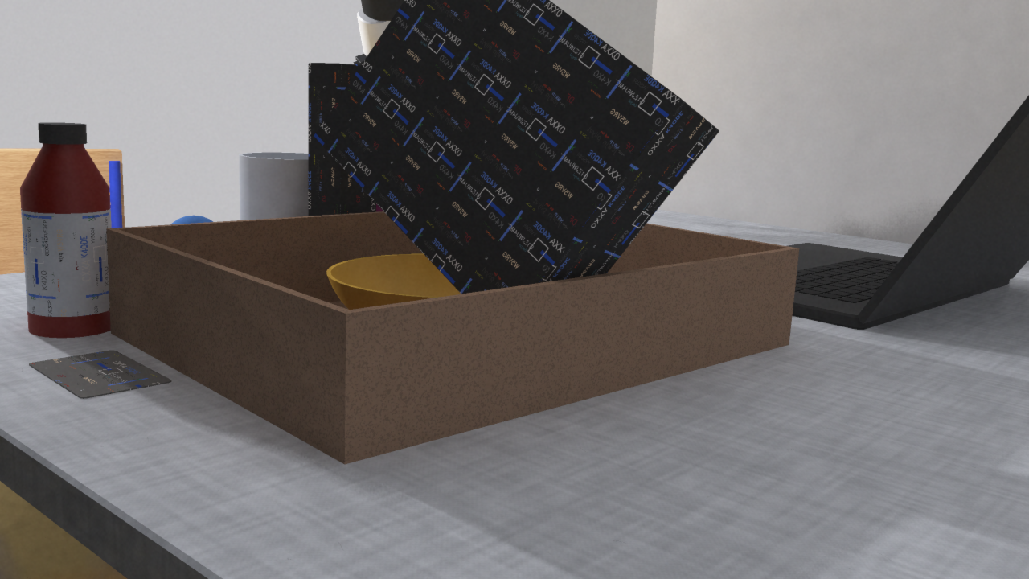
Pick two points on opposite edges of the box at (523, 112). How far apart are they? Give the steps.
Real size ≈ 16.8 cm
Edges: (418, 247), (589, 30)
Size in the image = √((589 - 418)² + (247 - 30)²) = 276 px
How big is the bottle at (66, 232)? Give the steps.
Real size ≈ 14.6 cm
Edges: (61, 123), (71, 337)
Size in the image = √((71 - 61)² + (337 - 123)²) = 214 px
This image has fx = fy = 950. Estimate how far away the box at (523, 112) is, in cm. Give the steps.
Distance from the camera = focal length · real size / size in the image = 950 · 16.8 / 276 = 57.8 cm
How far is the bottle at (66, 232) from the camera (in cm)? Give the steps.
Distance from the camera = focal length · real size / size in the image = 950 · 14.6 / 214 = 64.8 cm
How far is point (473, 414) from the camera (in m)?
0.513
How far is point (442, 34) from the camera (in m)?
0.614
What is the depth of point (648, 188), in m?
0.556
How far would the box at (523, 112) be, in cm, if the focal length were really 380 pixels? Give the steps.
Distance from the camera = focal length · real size / size in the image = 380 · 16.8 / 276 = 23.1 cm
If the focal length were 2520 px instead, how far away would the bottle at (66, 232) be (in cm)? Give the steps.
Distance from the camera = focal length · real size / size in the image = 2520 · 14.6 / 214 = 171.9 cm
